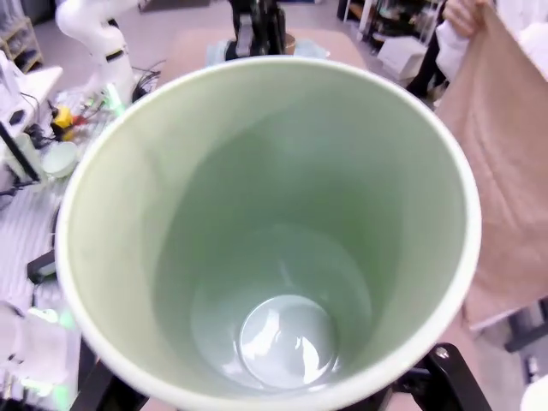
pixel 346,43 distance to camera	914 mm
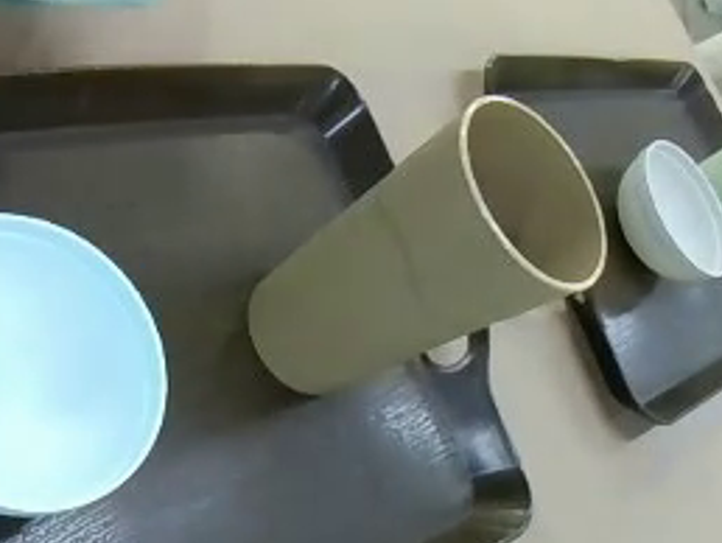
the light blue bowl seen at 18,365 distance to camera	384 mm
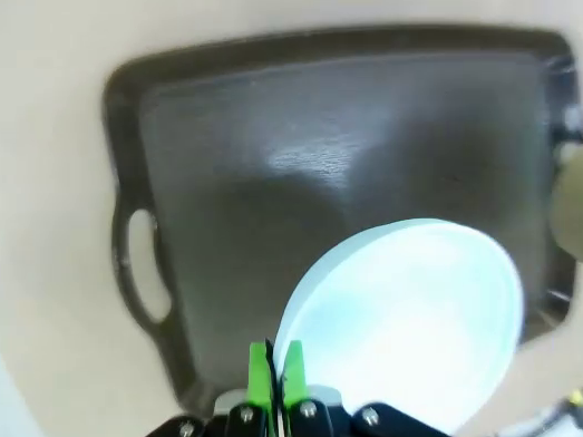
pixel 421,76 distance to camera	297 mm
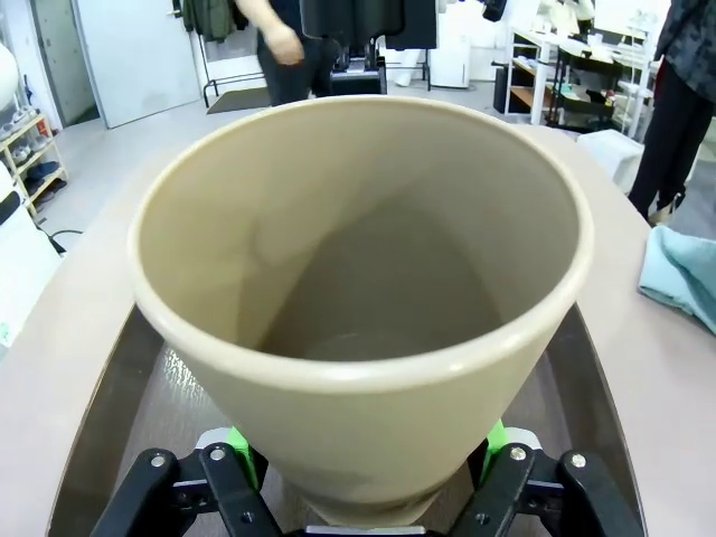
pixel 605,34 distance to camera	1991 mm
